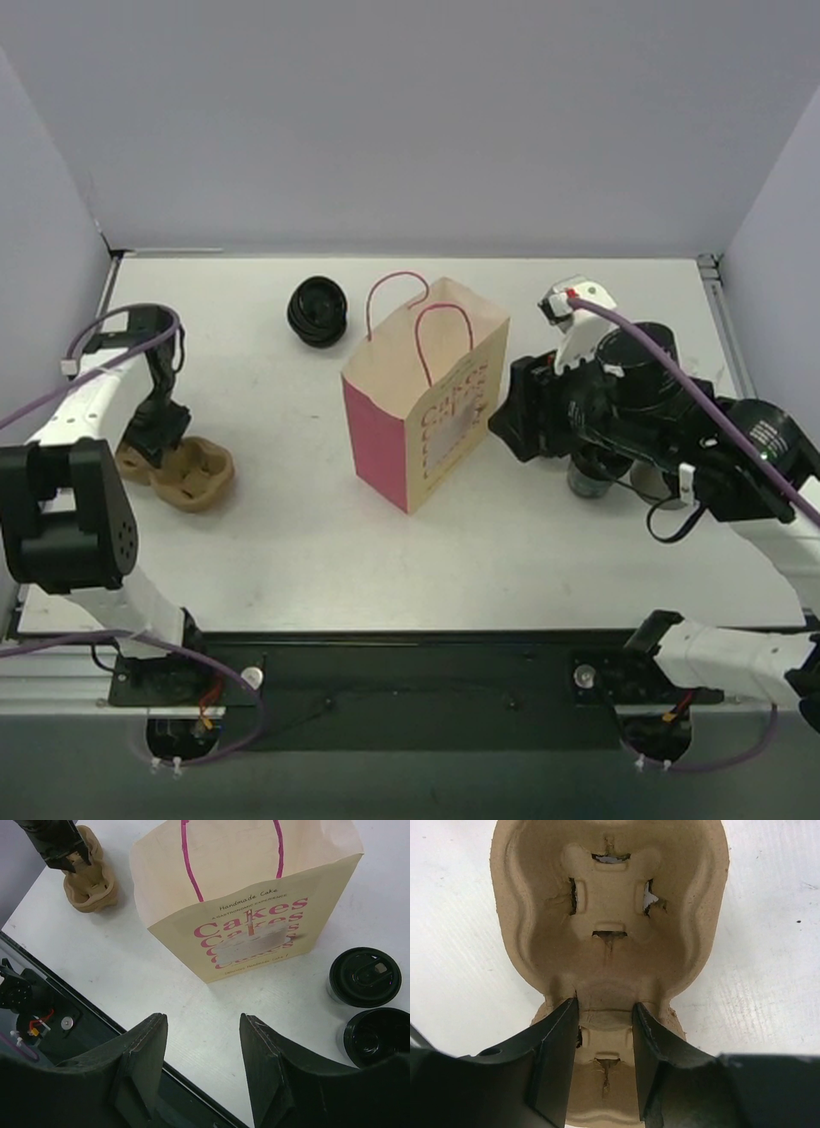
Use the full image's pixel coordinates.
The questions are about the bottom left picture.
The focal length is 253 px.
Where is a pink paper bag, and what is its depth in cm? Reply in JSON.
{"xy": [250, 904], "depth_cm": 26.0}
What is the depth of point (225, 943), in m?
0.342
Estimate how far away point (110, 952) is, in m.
0.565
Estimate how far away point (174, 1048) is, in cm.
49.1
